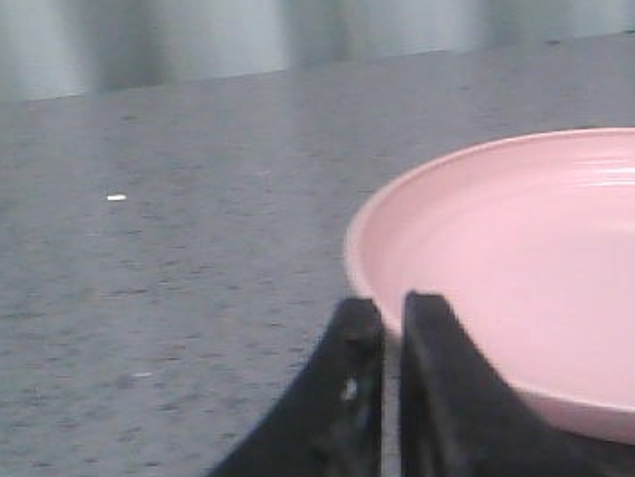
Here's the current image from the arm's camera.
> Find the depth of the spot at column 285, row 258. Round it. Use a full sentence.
From the viewpoint of this photo, the spot at column 285, row 258 is 15 in away.
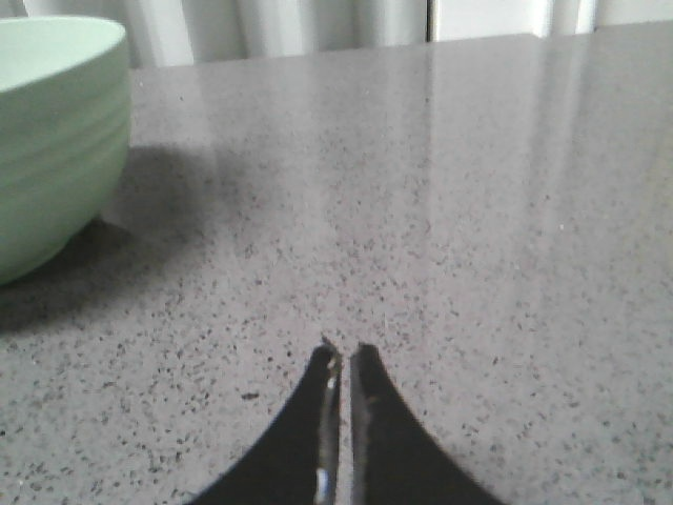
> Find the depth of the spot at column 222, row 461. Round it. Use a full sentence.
From the viewpoint of this photo, the spot at column 222, row 461 is 6 in away.
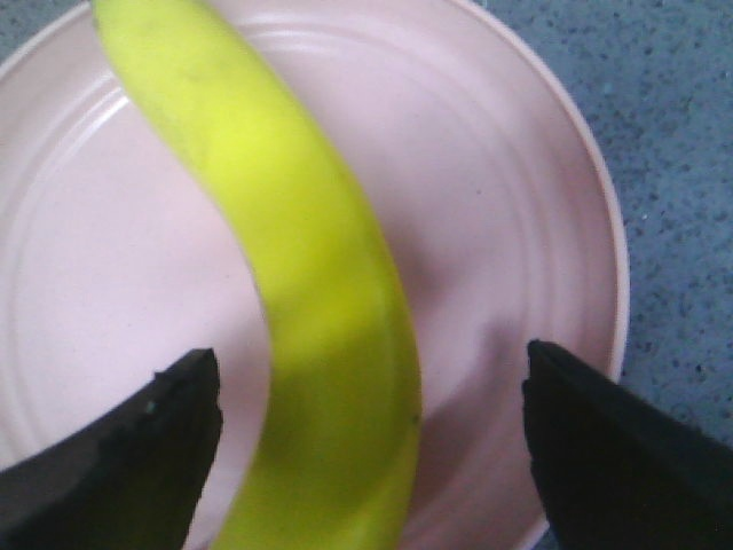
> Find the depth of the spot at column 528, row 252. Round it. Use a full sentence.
From the viewpoint of this photo, the spot at column 528, row 252 is 6 in away.
